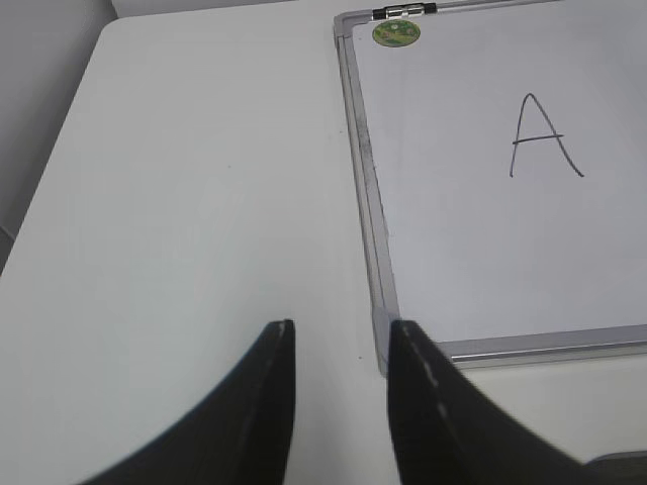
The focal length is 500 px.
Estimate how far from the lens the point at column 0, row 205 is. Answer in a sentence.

It's about 52.2 centimeters away.

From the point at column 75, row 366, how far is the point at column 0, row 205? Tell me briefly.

Approximately 24.9 centimeters.

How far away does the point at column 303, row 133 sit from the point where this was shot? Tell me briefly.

Looks like 50.5 centimeters.

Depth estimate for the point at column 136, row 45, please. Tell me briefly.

About 63.3 centimeters from the camera.

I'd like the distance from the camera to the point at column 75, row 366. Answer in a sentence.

It's about 37.0 centimeters away.

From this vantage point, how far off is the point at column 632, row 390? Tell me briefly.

Around 32.5 centimeters.

